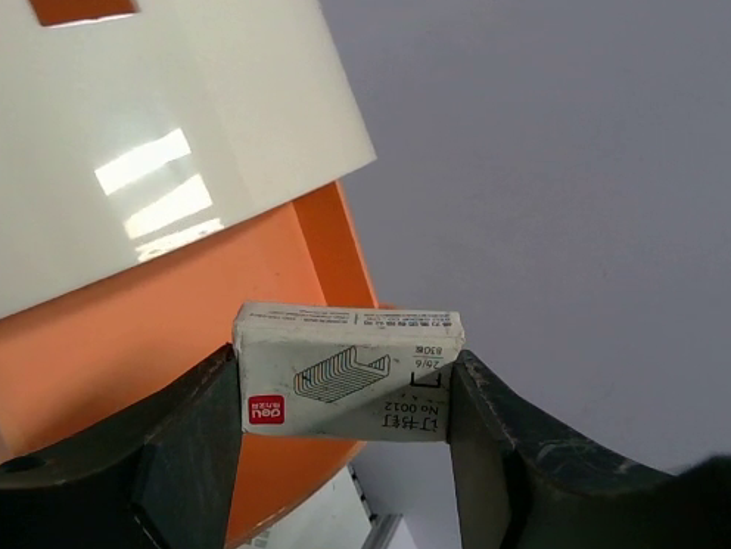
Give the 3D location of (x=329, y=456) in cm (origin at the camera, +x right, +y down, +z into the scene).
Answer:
(-1.1, 5.6, 17.7)

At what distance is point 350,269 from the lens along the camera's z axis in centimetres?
29.2

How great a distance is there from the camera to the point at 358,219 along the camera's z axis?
553 mm

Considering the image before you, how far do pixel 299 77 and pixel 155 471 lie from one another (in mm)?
130

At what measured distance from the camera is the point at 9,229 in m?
0.13

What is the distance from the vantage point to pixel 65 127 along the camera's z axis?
12.9 centimetres

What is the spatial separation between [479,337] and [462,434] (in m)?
0.44

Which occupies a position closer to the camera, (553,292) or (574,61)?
(574,61)

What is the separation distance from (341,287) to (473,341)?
291mm

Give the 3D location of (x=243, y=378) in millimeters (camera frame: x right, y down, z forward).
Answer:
(-29, 25, 137)

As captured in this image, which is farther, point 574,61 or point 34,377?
point 574,61

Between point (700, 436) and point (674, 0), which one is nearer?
point (674, 0)

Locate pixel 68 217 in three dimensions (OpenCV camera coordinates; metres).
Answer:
(-0.066, -0.013, 0.129)

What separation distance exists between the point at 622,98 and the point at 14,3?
1.367 feet

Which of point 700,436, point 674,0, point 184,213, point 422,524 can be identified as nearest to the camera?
point 184,213

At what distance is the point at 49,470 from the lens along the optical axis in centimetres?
7.0

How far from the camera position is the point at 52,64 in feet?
0.42

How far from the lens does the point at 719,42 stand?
1.311 feet

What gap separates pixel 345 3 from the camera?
19.08 inches

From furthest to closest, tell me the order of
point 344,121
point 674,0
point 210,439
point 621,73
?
1. point 621,73
2. point 674,0
3. point 344,121
4. point 210,439

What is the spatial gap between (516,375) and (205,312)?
1.287 feet

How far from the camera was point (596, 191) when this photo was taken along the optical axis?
46.6 cm

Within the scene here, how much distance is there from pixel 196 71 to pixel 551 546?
133 mm
